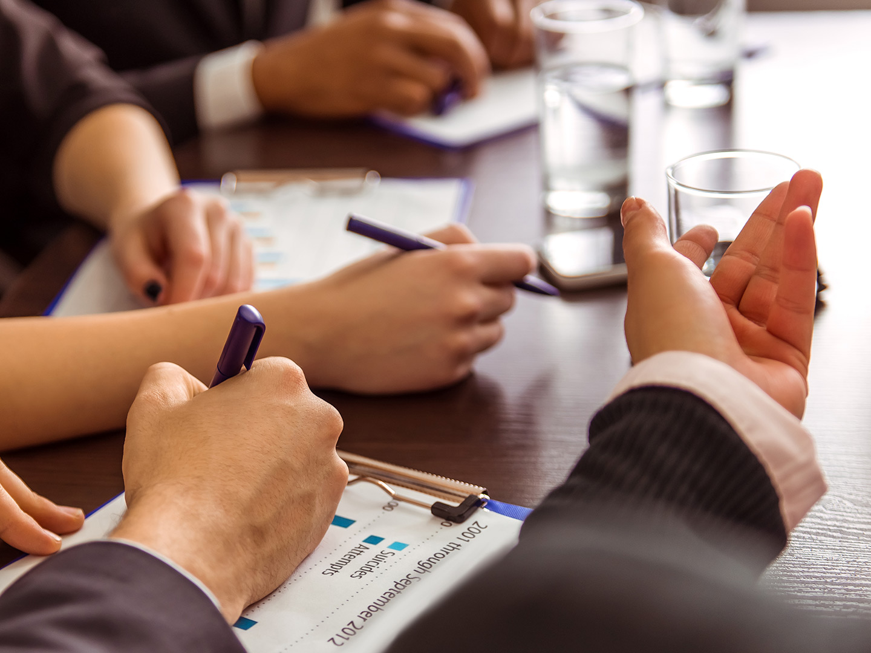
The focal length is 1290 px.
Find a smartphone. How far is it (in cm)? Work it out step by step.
Pixel: (583, 258)
Edges: (541, 260), (622, 254)
Size in the image = √((622 − 541)² + (260 − 254)²) = 81 px
Actual size ≈ 5.3 cm
Distance = focal length × actual size ÷ size in the image = 1290 × 5.3 ÷ 81 = 84.4 cm
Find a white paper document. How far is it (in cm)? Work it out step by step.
Pixel: (287, 235)
Edges: (47, 311), (469, 190)
Size in the image = √((469 − 47)² + (311 − 190)²) = 439 px
Actual size ≈ 31.5 cm
Distance = focal length × actual size ÷ size in the image = 1290 × 31.5 ÷ 439 = 92.6 cm
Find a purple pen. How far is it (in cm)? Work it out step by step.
Pixel: (426, 243)
Edges: (348, 220), (559, 294)
Size in the image = √((559 − 348)² + (294 − 220)²) = 224 px
Actual size ≈ 13.1 cm
Distance = focal length × actual size ÷ size in the image = 1290 × 13.1 ÷ 224 = 75.4 cm
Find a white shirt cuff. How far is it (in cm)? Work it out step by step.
Pixel: (747, 421)
Edges: (661, 354), (826, 490)
Size in the image = √((826 − 661)² + (490 − 354)²) = 214 px
Actual size ≈ 9.0 cm
Distance = focal length × actual size ÷ size in the image = 1290 × 9.0 ÷ 214 = 54.3 cm
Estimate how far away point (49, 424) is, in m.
0.716
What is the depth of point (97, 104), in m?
1.066
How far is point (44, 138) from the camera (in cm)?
107.5
